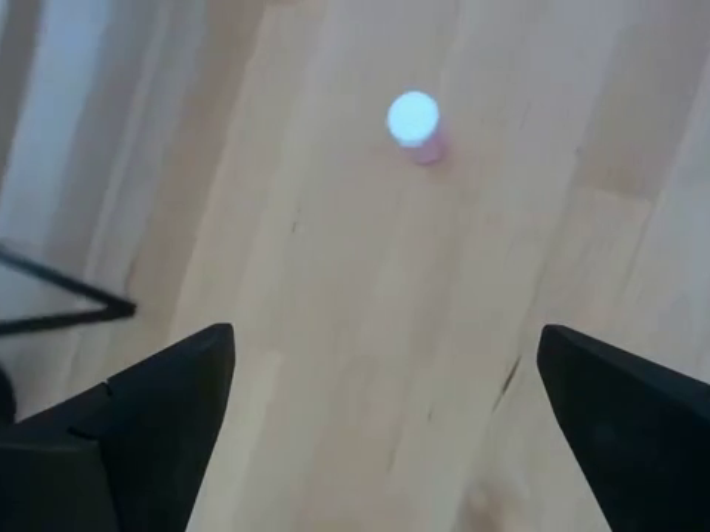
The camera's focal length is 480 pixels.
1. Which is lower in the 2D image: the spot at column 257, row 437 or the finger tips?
The spot at column 257, row 437.
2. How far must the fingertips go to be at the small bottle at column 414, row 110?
17.4 centimeters.
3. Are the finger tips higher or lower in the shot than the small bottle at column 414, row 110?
Lower.
